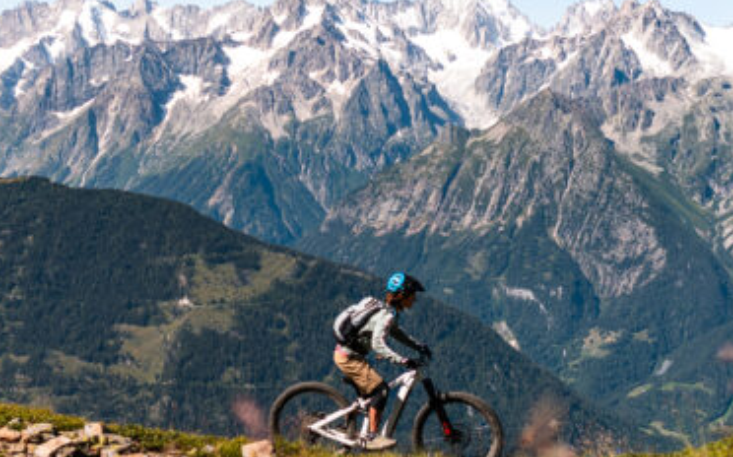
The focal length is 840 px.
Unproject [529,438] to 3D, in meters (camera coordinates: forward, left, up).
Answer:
(11.66, -2.26, -2.95)

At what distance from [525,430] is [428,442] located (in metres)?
4.38

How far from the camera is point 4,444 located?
13490mm

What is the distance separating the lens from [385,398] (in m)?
15.7

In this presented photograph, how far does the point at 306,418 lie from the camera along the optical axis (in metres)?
16.7

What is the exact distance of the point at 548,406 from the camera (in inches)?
449

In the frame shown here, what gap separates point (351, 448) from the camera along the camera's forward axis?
15.5 metres

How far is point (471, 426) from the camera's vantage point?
15.6 meters

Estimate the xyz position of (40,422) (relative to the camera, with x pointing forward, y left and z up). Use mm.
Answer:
(15017, 6012, -3594)

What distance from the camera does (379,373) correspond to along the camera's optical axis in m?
15.9

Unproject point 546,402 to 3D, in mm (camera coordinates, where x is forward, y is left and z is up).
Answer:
(11341, -2431, -2385)

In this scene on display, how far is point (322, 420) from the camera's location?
16049 millimetres

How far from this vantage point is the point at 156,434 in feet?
49.9
